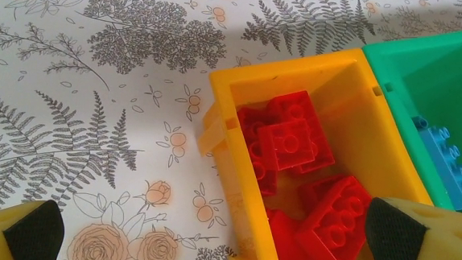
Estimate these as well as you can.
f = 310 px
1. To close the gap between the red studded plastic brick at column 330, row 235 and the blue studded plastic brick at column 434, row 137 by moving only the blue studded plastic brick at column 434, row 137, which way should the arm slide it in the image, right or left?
left
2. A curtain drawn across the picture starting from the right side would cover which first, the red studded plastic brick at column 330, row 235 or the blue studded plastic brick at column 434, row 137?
the blue studded plastic brick
